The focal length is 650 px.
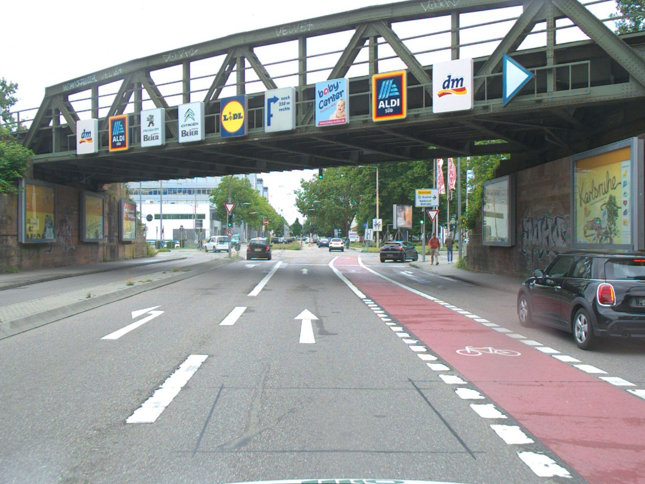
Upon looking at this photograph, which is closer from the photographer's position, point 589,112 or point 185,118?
point 589,112

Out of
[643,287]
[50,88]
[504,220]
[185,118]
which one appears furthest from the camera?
[50,88]

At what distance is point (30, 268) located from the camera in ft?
100

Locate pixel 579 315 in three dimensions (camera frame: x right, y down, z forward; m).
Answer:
(3.83, 1.04, 9.73)

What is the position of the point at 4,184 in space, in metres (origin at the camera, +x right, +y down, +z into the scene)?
(-14.03, -2.41, 28.58)

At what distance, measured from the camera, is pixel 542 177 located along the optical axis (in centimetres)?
2395

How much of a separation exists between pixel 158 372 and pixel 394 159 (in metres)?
25.0

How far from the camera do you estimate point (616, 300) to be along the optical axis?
29.3 ft

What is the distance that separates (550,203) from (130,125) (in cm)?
1787

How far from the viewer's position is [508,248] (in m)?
27.7

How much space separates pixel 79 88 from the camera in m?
30.2

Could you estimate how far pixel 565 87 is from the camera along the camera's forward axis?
19.5 m

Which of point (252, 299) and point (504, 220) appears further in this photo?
point (504, 220)

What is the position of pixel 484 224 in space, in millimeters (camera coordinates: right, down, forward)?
(8127, -860, 32710)

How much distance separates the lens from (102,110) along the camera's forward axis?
96.3ft

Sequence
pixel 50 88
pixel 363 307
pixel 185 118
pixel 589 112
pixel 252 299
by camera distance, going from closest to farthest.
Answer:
pixel 363 307 → pixel 252 299 → pixel 589 112 → pixel 185 118 → pixel 50 88

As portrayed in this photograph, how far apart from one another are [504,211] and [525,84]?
946 centimetres

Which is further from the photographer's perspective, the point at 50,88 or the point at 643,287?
the point at 50,88

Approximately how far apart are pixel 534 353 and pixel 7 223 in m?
25.7

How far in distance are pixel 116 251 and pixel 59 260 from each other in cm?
1064

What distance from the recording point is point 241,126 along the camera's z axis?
24.5m

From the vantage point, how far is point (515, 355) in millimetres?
9017

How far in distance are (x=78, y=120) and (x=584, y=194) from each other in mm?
22713
